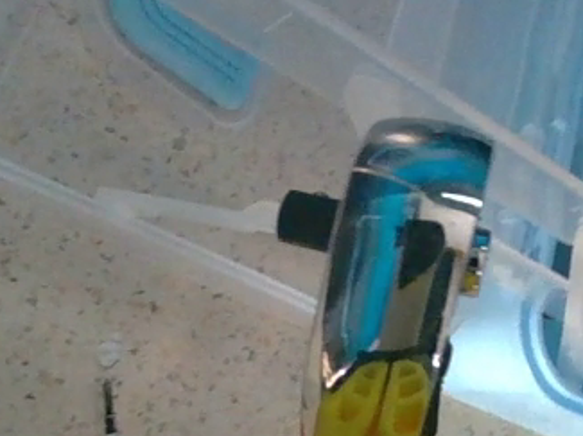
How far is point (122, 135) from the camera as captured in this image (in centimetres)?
22.6

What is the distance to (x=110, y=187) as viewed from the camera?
8.69 inches

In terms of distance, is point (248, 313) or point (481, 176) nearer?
point (481, 176)

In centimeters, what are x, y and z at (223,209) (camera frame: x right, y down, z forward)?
(-2.2, -0.3, 23.3)

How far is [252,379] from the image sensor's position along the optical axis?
22.8 centimetres

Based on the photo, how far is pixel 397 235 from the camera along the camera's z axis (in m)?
0.073

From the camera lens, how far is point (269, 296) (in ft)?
0.778

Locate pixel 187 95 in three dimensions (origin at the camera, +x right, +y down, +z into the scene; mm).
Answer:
(-34, -40, 239)

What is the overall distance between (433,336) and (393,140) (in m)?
0.021

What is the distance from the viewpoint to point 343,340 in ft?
0.237

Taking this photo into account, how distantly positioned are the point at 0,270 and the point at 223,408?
0.256ft

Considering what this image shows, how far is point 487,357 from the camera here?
21.3 cm

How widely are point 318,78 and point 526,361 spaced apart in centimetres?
11.6

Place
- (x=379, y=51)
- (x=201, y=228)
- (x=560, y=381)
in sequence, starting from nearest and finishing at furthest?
(x=379, y=51)
(x=560, y=381)
(x=201, y=228)

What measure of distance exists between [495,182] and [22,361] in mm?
139

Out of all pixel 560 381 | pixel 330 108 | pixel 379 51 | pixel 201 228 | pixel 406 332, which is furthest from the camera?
pixel 330 108

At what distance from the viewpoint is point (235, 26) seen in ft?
0.379

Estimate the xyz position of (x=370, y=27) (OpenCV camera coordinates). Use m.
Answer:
(0.032, -0.075, 0.284)

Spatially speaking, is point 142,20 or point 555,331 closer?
point 555,331

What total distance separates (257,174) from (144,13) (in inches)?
2.47

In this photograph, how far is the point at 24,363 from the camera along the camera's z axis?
19.7 centimetres

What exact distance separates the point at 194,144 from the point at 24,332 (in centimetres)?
8.1

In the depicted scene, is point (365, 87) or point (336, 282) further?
point (365, 87)
